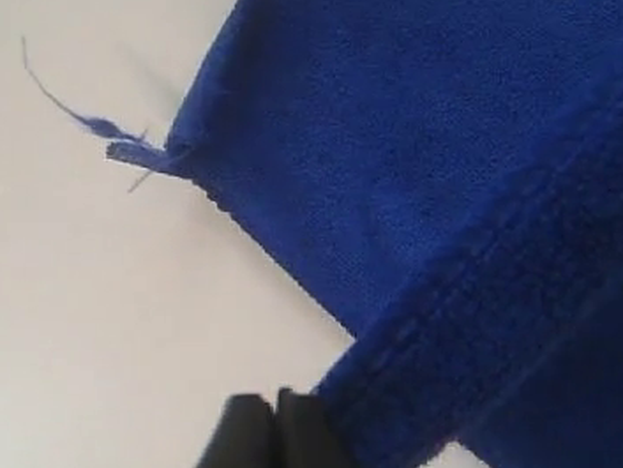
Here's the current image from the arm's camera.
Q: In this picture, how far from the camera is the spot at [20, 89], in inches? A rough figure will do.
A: ~12 in
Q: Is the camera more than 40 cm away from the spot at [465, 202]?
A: nope
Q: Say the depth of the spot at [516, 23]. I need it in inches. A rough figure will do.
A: ~10 in
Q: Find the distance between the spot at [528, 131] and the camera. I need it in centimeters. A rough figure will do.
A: ~24 cm
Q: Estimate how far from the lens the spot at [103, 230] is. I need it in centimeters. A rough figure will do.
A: ~27 cm
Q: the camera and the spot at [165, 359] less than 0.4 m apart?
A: yep
